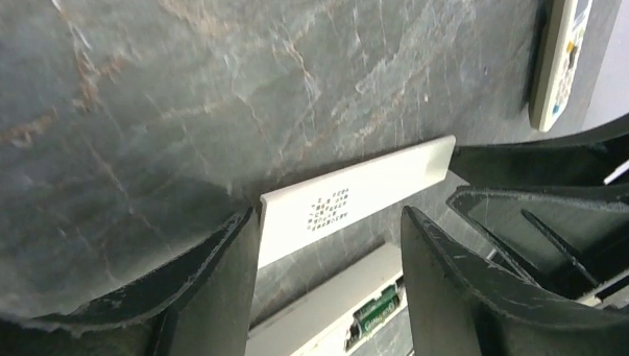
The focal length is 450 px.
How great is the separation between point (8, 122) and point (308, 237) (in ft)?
0.364

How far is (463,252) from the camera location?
10.0 cm

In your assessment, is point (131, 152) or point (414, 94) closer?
point (131, 152)

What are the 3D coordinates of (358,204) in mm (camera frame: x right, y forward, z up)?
(20, 200, -11)

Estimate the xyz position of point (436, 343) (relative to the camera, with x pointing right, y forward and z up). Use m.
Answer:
(0.026, 0.096, -0.035)

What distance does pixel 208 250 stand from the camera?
105mm

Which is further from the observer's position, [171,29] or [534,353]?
[171,29]

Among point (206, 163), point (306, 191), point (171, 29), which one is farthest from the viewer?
point (306, 191)

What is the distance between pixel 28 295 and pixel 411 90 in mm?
165

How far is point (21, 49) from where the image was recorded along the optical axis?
0.088 meters

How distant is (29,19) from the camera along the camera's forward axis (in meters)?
0.087

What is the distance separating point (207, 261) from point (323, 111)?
8.4 cm

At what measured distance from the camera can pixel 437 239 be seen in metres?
0.109

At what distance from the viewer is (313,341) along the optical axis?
178mm

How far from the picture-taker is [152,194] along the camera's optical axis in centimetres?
12.4

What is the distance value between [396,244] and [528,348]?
210mm

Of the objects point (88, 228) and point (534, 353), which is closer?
point (534, 353)

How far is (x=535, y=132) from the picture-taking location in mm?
415

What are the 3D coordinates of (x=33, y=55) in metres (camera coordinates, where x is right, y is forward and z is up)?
(-0.056, 0.090, 0.024)

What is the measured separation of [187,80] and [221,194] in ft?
0.130

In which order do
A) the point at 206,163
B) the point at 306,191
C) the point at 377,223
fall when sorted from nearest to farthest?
the point at 206,163, the point at 306,191, the point at 377,223

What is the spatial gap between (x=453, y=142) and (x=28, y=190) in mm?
213

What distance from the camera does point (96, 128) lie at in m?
0.105
